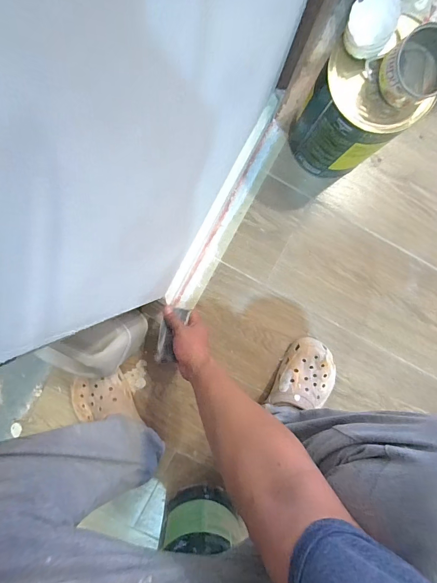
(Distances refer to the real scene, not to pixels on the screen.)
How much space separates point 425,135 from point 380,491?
2.296 ft

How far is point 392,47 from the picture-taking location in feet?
1.522

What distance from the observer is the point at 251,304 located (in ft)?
2.213

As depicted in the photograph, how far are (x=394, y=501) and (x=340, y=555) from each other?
7.4 cm

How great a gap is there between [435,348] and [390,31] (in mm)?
583

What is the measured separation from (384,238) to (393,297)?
0.407 feet

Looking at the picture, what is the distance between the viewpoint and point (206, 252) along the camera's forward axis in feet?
2.186

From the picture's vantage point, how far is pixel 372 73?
18.47 inches

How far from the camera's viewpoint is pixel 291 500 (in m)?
0.280

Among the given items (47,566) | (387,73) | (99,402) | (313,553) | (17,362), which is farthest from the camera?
(17,362)

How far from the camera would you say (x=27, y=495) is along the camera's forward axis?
0.992ft

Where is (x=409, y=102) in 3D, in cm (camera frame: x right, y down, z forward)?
(26.1, -25.9, 45.6)

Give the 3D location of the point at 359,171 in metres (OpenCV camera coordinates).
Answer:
(0.290, -0.246, 0.677)

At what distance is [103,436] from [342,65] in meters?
0.676

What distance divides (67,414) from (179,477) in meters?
0.278

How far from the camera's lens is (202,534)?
0.546 m

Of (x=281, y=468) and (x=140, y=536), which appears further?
(x=140, y=536)

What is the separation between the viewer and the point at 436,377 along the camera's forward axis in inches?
27.41

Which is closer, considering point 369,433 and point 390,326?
point 369,433

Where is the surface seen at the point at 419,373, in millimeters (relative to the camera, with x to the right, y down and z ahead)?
(433, 179, 691)

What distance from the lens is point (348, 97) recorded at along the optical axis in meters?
0.468

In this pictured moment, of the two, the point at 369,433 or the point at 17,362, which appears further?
the point at 17,362

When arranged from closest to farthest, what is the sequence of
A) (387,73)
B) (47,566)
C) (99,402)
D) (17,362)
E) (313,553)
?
(313,553) → (47,566) → (387,73) → (99,402) → (17,362)
